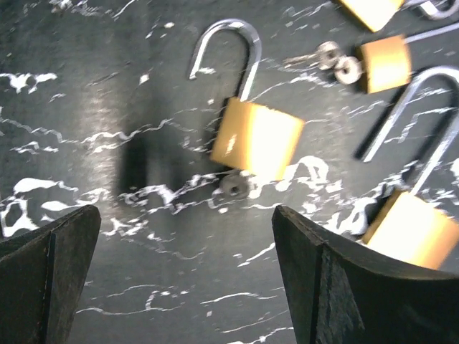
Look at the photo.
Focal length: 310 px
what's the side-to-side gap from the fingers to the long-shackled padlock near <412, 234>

I need to move sideways to line up with the long-shackled padlock near <412, 234>, and the move is 150 mm to the right.

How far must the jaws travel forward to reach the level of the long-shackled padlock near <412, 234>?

The remaining forward travel before the fingers are even with the long-shackled padlock near <412, 234> is 18 mm.

